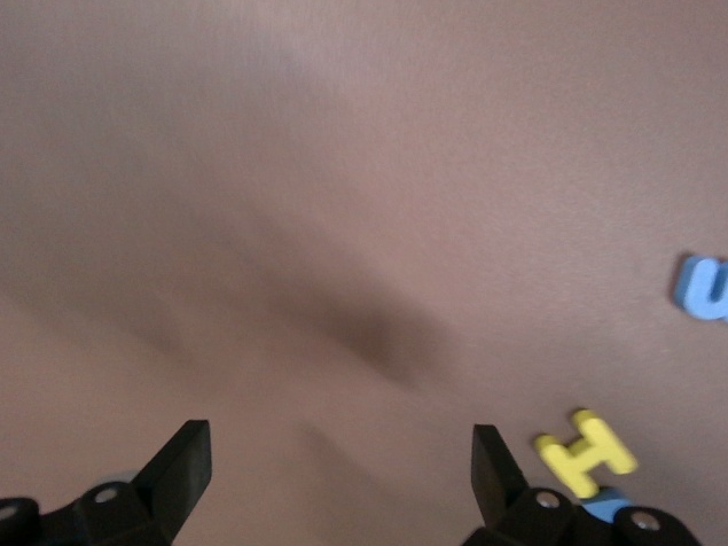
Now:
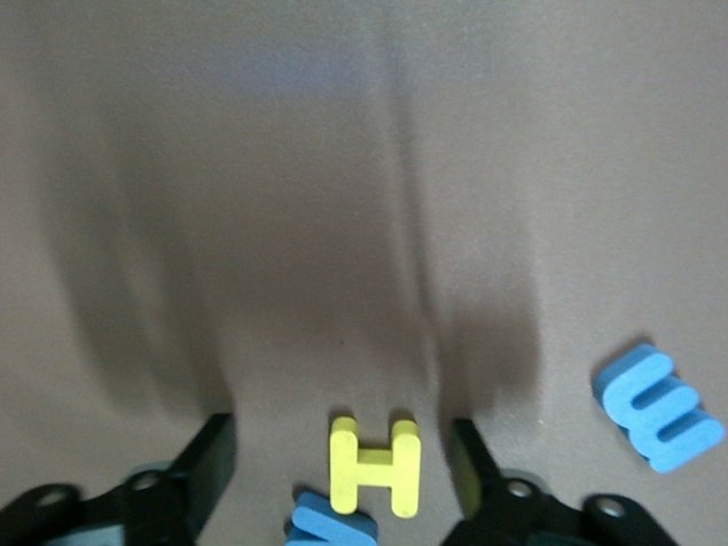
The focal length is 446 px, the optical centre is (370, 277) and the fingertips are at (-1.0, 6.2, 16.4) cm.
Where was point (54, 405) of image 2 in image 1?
out of view
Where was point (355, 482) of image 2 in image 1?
[579, 471]
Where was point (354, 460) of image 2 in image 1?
[568, 459]
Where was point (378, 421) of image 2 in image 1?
[562, 424]
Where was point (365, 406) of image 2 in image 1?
[547, 421]
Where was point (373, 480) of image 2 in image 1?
[589, 463]
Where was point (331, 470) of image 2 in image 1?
[561, 474]
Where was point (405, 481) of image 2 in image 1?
[610, 449]
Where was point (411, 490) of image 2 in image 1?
[621, 453]
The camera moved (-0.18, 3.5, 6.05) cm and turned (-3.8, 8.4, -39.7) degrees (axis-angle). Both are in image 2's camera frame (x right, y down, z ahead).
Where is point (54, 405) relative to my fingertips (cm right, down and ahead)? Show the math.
Same point in image 1: out of view, so can't triangulate
Depth by eye ~ 15.6 cm
Right of the camera = (x - centre x) * depth / focal length = (54 - 370) * 15.6 / 446 = -11.1 cm
Down from the camera = (y - centre y) * depth / focal length = (405 - 277) * 15.6 / 446 = 4.5 cm
From the fingertips = (right, down, depth) - fingertips = (-11.1, 4.5, 15.6) - (-1.0, 6.2, 16.4) = (-10.1, -1.7, -0.8) cm
If I closed now, would that point be between the fingertips? no
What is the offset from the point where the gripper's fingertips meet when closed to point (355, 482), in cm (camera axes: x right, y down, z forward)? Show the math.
Same point in image 1: (579, 471)
Lens distortion: small, but the shift is too small to rely on once the turn is undone
Depth by eye ~ 14.6 cm
Right of the camera = (x - centre x) * depth / focal length = (355 - 370) * 14.6 / 446 = -0.5 cm
Down from the camera = (y - centre y) * depth / focal length = (482 - 277) * 14.6 / 446 = 6.7 cm
From the fingertips = (right, down, depth) - fingertips = (-0.5, 6.7, 14.6) - (-1.0, 6.2, 16.4) = (0.5, 0.5, -1.8) cm
If I closed now, would that point be between the fingertips? yes
